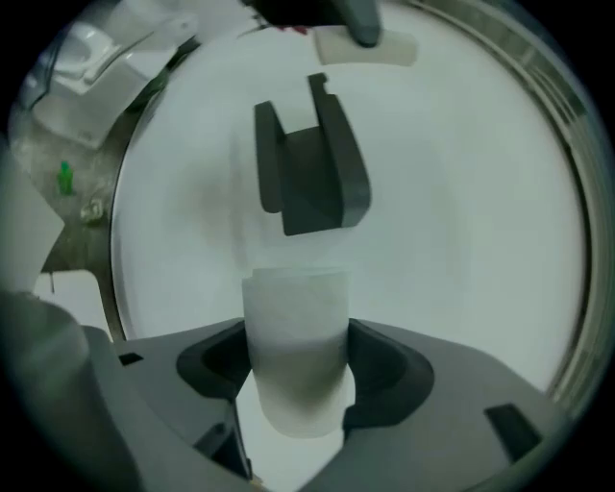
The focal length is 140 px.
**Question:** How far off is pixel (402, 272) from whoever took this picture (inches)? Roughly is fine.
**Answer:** 7 in

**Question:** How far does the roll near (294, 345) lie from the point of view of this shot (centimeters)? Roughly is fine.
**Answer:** 8 cm

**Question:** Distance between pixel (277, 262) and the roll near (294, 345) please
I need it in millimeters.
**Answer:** 144 mm

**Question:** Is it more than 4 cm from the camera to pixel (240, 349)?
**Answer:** Yes

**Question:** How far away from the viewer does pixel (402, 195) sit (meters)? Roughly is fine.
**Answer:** 0.17 m

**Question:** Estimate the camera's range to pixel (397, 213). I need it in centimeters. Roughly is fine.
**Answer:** 17 cm

